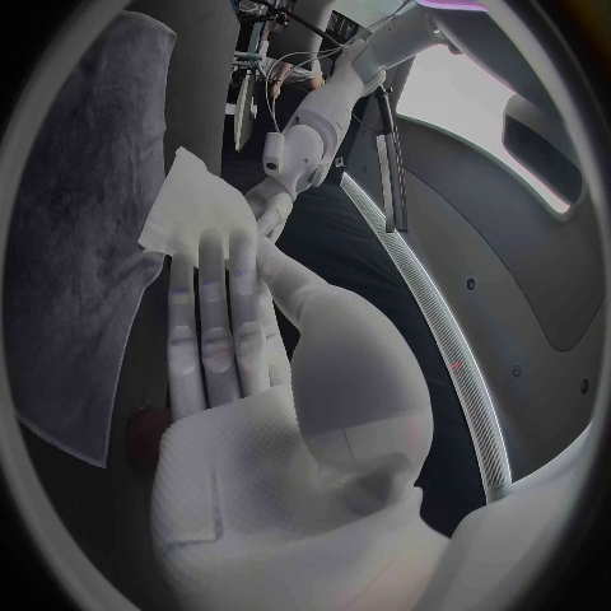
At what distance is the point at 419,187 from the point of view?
4.413ft

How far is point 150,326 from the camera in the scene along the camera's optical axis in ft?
0.720

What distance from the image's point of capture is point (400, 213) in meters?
0.629

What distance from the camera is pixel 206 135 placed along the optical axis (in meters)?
0.341

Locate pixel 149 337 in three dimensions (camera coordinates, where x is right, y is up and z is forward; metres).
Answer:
(-0.254, -0.044, 0.216)

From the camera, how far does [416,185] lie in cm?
136.7

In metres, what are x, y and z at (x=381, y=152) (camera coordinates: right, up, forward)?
(0.359, 0.553, 0.602)

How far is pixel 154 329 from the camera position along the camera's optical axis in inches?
9.19

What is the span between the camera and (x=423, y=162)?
1221 mm

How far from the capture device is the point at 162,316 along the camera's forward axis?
263mm

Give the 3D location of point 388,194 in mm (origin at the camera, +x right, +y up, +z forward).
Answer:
(396, 404, 652)

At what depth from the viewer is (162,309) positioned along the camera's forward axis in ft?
0.858
